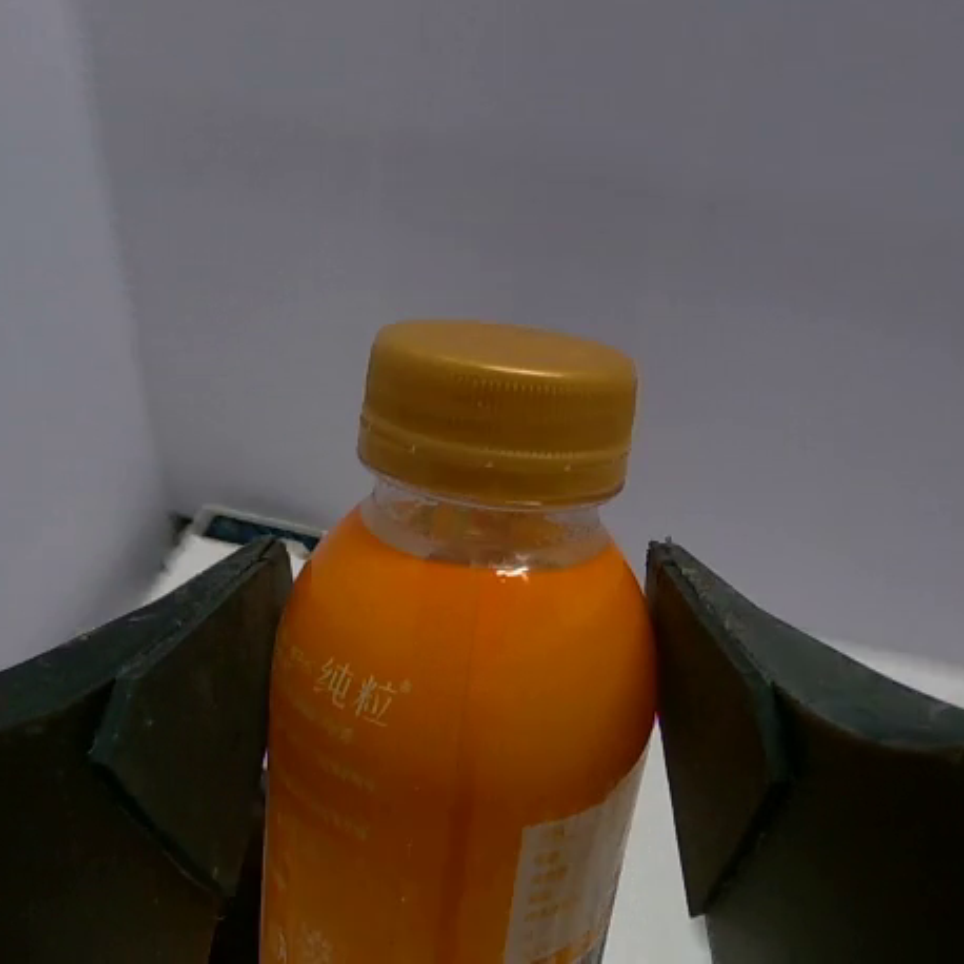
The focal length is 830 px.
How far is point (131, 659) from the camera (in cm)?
9.0
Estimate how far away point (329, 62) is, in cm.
47.0
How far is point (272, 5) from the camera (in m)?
0.453
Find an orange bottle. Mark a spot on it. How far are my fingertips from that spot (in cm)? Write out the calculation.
Where the fingertips would meet: pixel (467, 560), depth ≈ 14.9 cm
Orange bottle: pixel (464, 685), depth ≈ 10.6 cm
Ahead = object depth - fingertip depth = 10.6 - 14.9 = -4.3 cm
Right of the fingertips ≈ 0.1 cm
Down from the fingertips ≈ 1.1 cm
Straight-line distance = √(ahead² + right² + down²) = √((-4.3)² + 0.1² + 1.1²) = 4.4 cm
